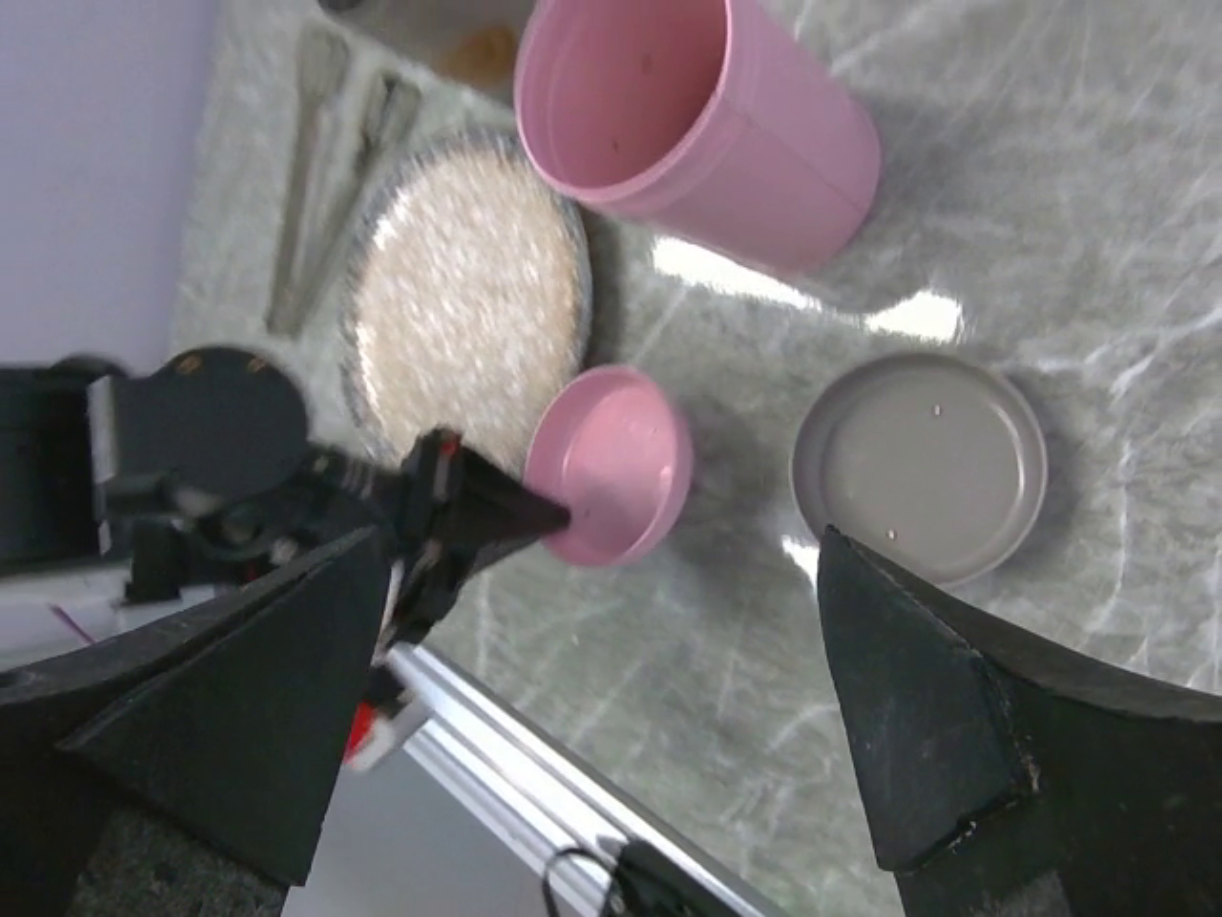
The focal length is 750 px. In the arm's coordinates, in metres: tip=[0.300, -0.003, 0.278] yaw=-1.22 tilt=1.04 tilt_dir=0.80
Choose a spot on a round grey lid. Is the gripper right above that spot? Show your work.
Round grey lid: pixel (919, 453)
Where the gripper would land: (948, 501)
Offset right in the picture ≈ -0.013 m
Offset up in the picture ≈ 0.023 m
Picture right, in the arm's axes = (cos(yaw), sin(yaw)) = (cos(-1.22), sin(-1.22)) = (0.344, -0.939)
Picture up, in the arm's axes = (-sin(yaw), cos(yaw)) = (0.939, 0.344)
Move = offset right × picture right + offset up × picture up = -0.013 × (0.344, -0.939) + 0.023 × (0.939, 0.344) = (0.017, 0.020) m
Target = tip + move = (0.300, -0.003) + (0.017, 0.020) = (0.317, 0.017) m
Length of the move = √(0.017² + 0.020²) = 0.026 m
Lined up (within 0.02 m)? 0.026 ≥ 0.02, so no
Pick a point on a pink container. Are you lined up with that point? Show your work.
Pink container: pixel (770, 128)
Where the gripper would land: (948, 501)
Offset right in the picture ≈ -0.035 m
Offset up in the picture ≈ 0.147 m
Picture right, in the arm's axes = (cos(yaw), sin(yaw)) = (cos(-1.22), sin(-1.22)) = (0.344, -0.939)
Picture up, in the arm's axes = (-sin(yaw), cos(yaw)) = (0.939, 0.344)
Move = offset right × picture right + offset up × picture up = -0.035 × (0.344, -0.939) + 0.147 × (0.939, 0.344) = (0.126, 0.083) m
Target = tip + move = (0.300, -0.003) + (0.126, 0.083) = (0.426, 0.080) m
Length of the move = √(0.126² + 0.083²) = 0.151 m
Lined up (within 0.02 m)? 0.151 ≥ 0.02, so no
